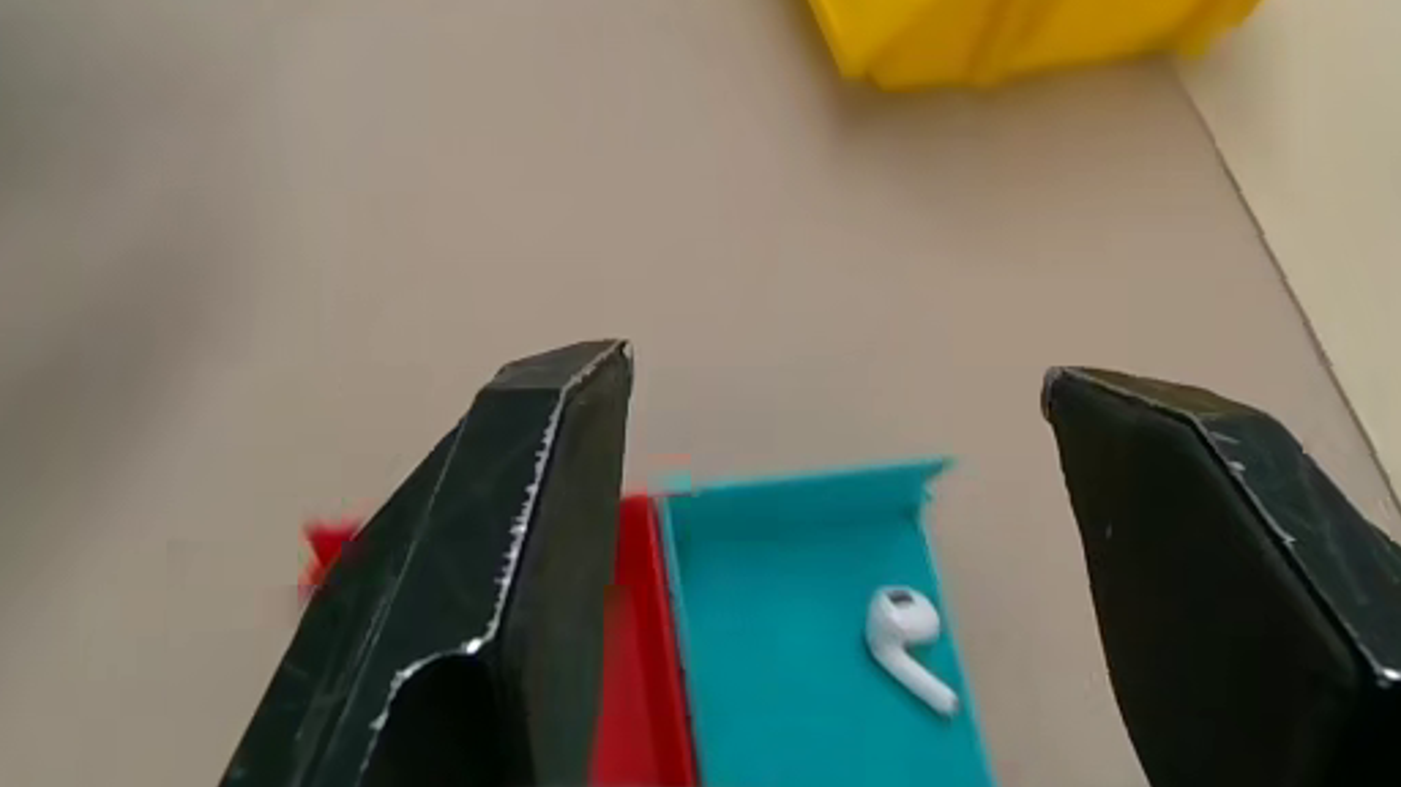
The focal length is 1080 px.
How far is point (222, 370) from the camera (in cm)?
26.1
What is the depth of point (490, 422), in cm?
7.3
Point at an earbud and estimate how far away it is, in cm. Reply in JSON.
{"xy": [902, 621], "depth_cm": 24.9}
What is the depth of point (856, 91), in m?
0.344
